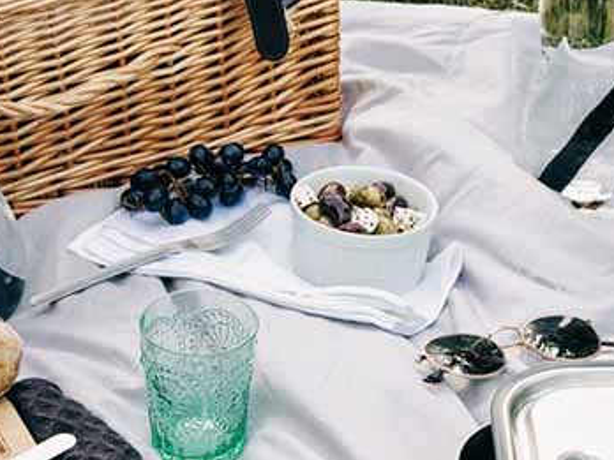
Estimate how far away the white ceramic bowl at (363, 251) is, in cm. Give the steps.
Edges: (290, 231), (434, 231)
Physical size ≈ 15.8 cm
Apparent size = 434 − 290 = 144 px
Focal length ≈ 1660 px
Depth = focal length × physical size / apparent size = 1660 × 15.8 / 144 = 182.1 cm
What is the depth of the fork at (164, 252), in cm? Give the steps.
Edges: (34, 310), (269, 213)
Physical size ≈ 28.9 cm
Apparent size = √((269 − 34)² + (310 − 213)²) = 254 px
Depth = focal length × physical size / apparent size = 1660 × 28.9 / 254 = 188.9 cm
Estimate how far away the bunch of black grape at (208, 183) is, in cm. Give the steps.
Edges: (119, 203), (290, 159)
Physical size ≈ 21.1 cm
Apparent size = √((290 − 119)² + (203 − 159)²) = 177 px
Depth = focal length × physical size / apparent size = 1660 × 21.1 / 177 = 197.9 cm
